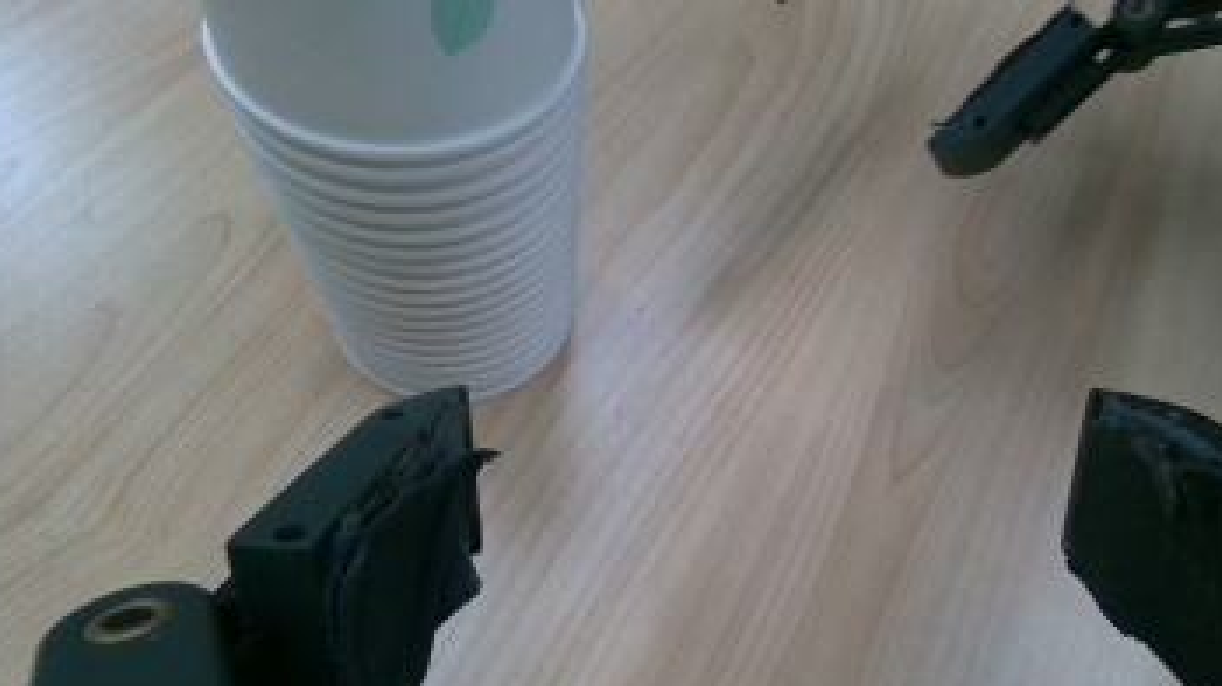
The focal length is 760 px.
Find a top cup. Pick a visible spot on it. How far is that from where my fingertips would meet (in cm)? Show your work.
Where the fingertips would meet: at (764, 434), depth ≈ 11.2 cm
Top cup: at (390, 82), depth ≈ 12.8 cm
Ahead = object depth - fingertip depth = 12.8 - 11.2 = 1.6 cm
Right of the fingertips ≈ -6.2 cm
Down from the fingertips ≈ -5.9 cm
Straight-line distance = √(ahead² + right² + down²) = √(1.6² + (-6.2)² + (-5.9)²) = 8.7 cm
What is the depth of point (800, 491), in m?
0.22
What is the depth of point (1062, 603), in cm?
21.9
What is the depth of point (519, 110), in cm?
14.4
